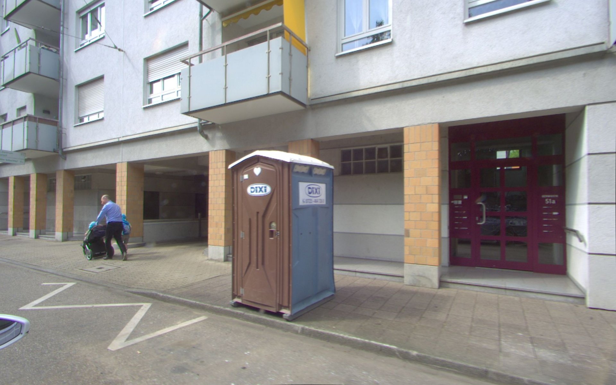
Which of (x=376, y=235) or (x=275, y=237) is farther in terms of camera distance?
(x=376, y=235)

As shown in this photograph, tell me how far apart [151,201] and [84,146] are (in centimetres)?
493

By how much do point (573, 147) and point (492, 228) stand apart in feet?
13.9

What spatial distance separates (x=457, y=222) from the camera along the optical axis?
6.74 metres

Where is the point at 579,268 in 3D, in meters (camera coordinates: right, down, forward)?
(4.43, 1.10, 5.15)

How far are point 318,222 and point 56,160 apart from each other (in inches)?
546

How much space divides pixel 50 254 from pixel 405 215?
1034 cm

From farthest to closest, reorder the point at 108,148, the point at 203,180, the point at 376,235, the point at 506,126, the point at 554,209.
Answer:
1. the point at 203,180
2. the point at 108,148
3. the point at 376,235
4. the point at 506,126
5. the point at 554,209

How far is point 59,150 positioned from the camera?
12841 mm

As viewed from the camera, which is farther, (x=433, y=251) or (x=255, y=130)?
(x=255, y=130)

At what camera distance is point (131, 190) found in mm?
10573

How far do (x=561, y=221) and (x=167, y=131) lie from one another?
9763 millimetres

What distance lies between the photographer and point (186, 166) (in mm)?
12474

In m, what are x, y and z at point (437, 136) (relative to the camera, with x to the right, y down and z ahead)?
(2.27, -1.04, 5.54)

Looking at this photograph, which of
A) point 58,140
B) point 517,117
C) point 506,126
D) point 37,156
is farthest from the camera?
point 37,156

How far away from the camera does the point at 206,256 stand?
28.5ft

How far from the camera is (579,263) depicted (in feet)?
16.9

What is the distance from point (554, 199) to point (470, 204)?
1421 mm

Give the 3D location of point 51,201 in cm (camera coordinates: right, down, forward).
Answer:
(-1329, 14, 1630)

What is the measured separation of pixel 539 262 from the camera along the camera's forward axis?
19.7ft

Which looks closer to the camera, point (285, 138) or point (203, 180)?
point (285, 138)

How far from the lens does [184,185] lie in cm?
1774

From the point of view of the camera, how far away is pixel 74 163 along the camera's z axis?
12404mm
